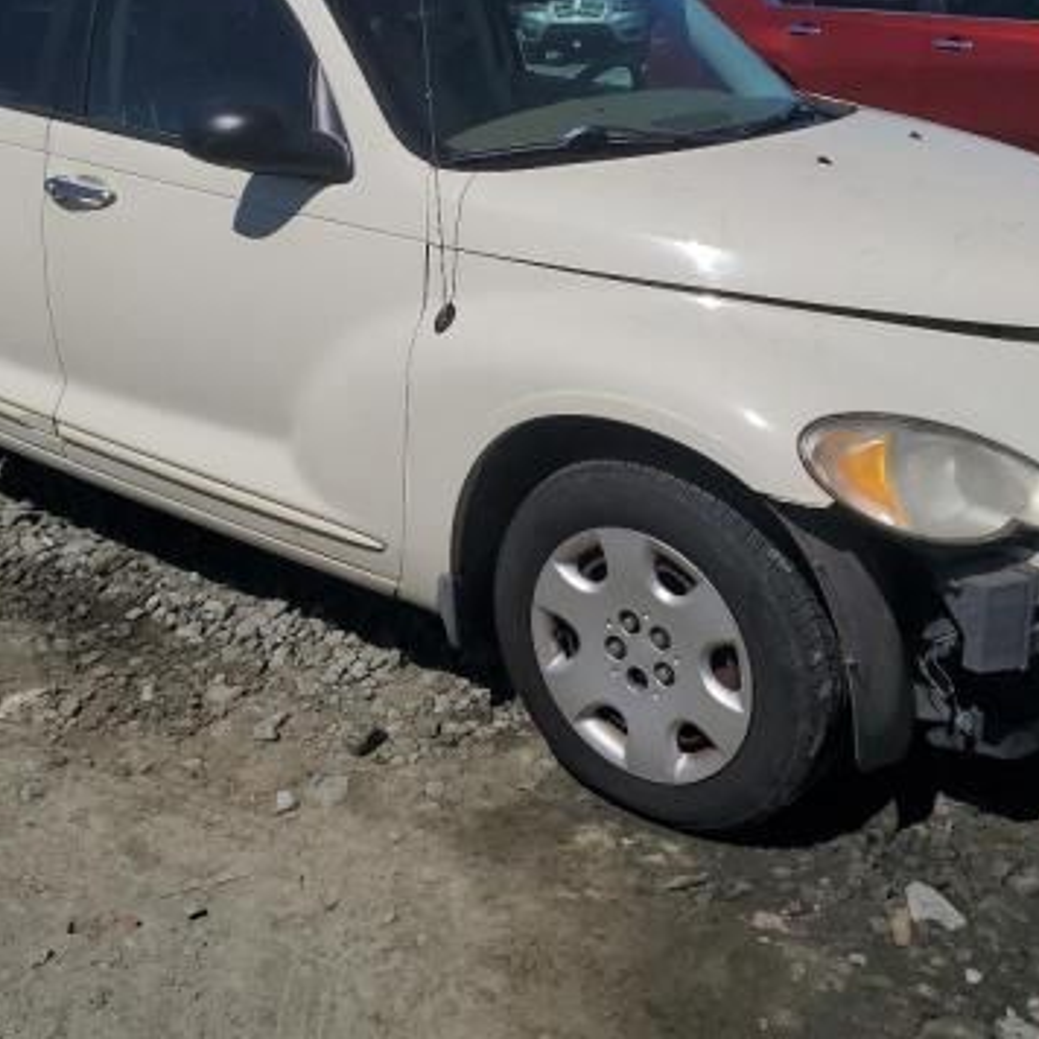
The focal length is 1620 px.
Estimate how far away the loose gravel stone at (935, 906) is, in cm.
314.8
